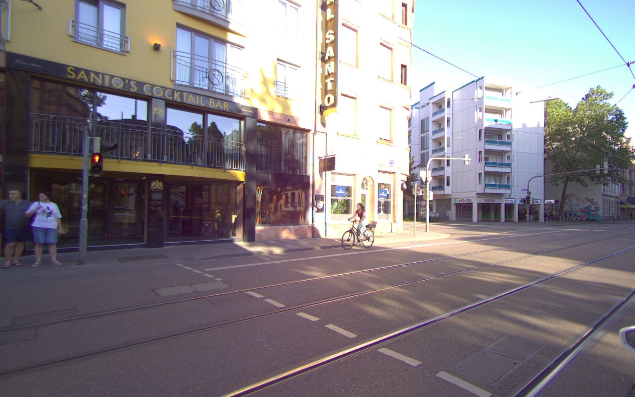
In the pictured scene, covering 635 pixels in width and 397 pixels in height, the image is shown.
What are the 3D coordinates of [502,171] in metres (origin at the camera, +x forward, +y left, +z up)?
(44.73, -25.07, 3.85)

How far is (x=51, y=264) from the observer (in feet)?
26.5

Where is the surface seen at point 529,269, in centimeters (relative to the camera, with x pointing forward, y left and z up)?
(787, -508, -160)

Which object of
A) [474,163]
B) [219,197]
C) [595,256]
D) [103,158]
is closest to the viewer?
[103,158]

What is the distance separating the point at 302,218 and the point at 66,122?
9.32 meters

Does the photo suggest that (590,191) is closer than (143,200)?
No

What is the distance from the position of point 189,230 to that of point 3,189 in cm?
705

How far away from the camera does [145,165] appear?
410 inches

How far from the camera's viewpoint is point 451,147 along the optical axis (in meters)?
47.6

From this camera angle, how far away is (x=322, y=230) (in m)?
15.9

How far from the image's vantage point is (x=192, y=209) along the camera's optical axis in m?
17.8

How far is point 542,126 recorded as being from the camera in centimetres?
5016

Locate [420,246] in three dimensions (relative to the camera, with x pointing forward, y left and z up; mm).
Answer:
(12217, -3760, -1659)

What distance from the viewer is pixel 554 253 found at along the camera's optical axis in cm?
1088

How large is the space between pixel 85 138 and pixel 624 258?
16.3 metres

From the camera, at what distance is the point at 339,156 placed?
1673cm

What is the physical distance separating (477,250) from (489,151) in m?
38.3

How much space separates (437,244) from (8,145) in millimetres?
14170

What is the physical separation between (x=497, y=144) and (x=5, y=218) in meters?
47.6

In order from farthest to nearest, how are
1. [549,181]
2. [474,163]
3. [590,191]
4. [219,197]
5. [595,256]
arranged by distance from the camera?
1. [549,181]
2. [590,191]
3. [474,163]
4. [219,197]
5. [595,256]

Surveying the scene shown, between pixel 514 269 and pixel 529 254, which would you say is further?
pixel 529 254

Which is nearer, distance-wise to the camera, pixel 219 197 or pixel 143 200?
pixel 143 200

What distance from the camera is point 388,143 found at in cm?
1917
